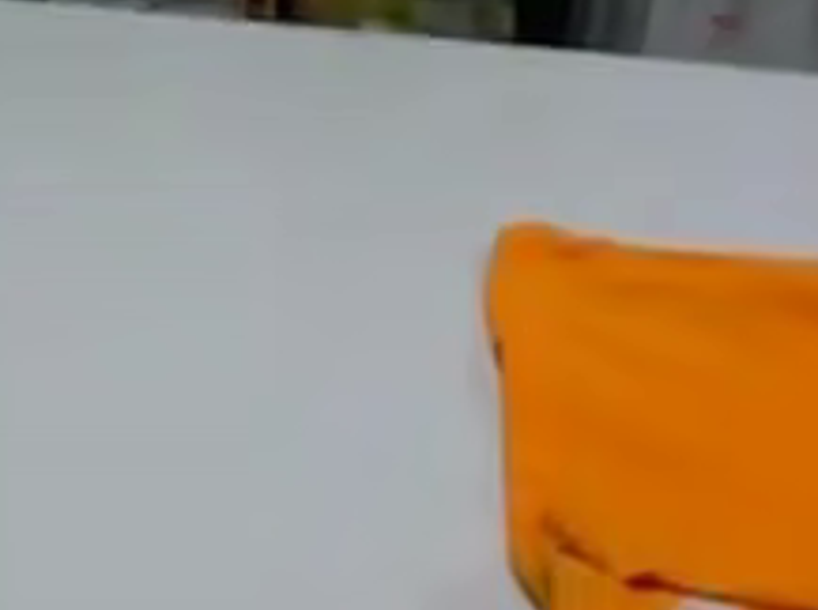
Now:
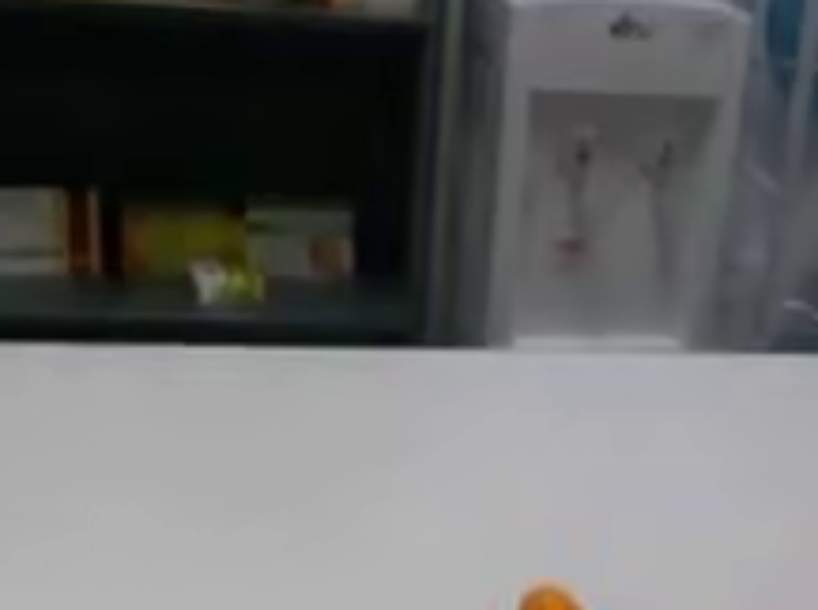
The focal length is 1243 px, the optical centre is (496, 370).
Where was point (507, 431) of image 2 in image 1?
[628, 116]
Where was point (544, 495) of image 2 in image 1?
[653, 162]
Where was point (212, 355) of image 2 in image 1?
[379, 40]
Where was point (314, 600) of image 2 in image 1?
[450, 211]
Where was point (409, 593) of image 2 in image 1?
[528, 213]
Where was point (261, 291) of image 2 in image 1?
hidden
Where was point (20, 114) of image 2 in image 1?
out of view
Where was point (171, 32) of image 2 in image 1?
out of view
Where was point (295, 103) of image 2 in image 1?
out of view
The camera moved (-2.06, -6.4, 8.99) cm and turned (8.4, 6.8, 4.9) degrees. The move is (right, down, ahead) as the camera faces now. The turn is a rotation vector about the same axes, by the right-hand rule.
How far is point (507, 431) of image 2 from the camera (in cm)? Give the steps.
Same point in image 1: (628, 116)
Lens distortion: small
With the camera's turn undone = (628, 116) rotated by (-8.4, -6.8, -4.9) degrees = (465, 299)
Disparity in y = 299 - 431 = -132 px
Pixels from centre = 299 - 370 = -71 px
Depth = (focal length · move down - pixels from centre · move ahead) / disparity = (1243 · (-6.4) - (-71) · 8.99) / (-132) = (-7955.2 - (-638.29)) / (-132) = -7316.91 / (-132) = 55.4 cm
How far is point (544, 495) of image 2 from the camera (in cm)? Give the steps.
Same point in image 1: (653, 162)
Lens distortion: small
With the camera's turn undone = (653, 162) rotated by (-8.4, -6.8, -4.9) degrees = (493, 341)
Disparity in y = 341 - 495 = -154 px
Pixels from centre = 341 - 370 = -29 px
Depth = (focal length · move down - pixels from centre · move ahead) / disparity = (1243 · (-6.4) - (-29) · 8.99) / (-154) = (-7955.2 - (-260.71)) / (-154) = -7694.49 / (-154) = 50.0 cm
